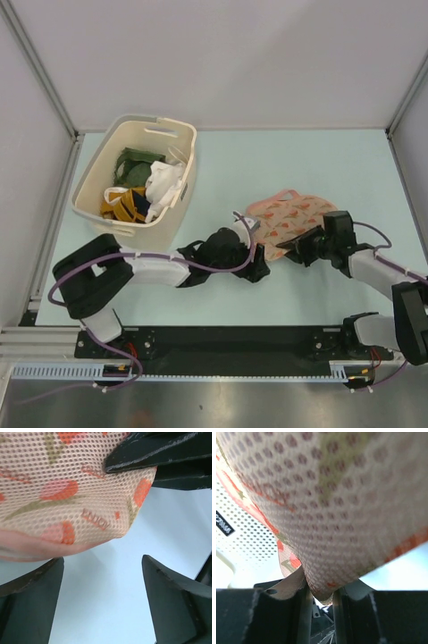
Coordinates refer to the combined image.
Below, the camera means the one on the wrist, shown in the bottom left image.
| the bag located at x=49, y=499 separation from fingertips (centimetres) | 7 |
